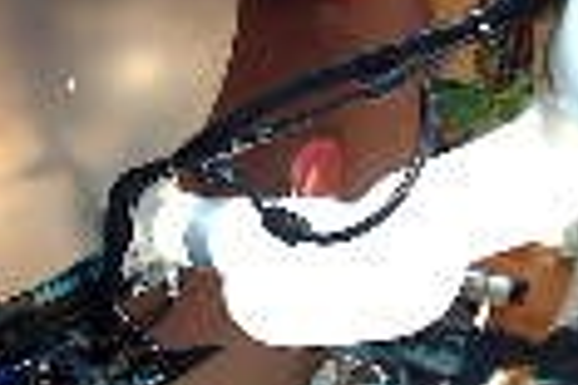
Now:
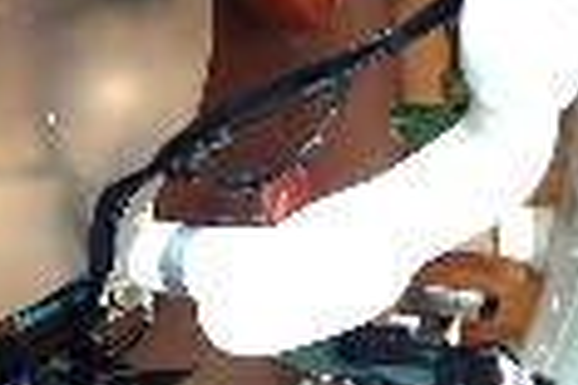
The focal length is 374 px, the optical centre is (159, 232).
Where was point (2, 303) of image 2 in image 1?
[21, 280]
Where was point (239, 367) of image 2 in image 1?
[269, 349]
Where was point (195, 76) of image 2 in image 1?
[222, 40]
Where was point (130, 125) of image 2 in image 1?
[156, 91]
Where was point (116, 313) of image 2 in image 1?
[139, 288]
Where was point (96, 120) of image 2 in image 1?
[119, 85]
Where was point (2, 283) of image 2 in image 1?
[20, 257]
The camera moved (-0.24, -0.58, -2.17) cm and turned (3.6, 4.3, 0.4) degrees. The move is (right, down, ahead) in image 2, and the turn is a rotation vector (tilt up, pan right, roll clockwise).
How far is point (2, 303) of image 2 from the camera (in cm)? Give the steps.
In image 1: (21, 280)
Lens distortion: too large to triangulate
Depth ≈ 37.4 cm
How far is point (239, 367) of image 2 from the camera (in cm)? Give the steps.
In image 1: (269, 349)
Lens distortion: too large to triangulate
Depth ≈ 228.5 cm
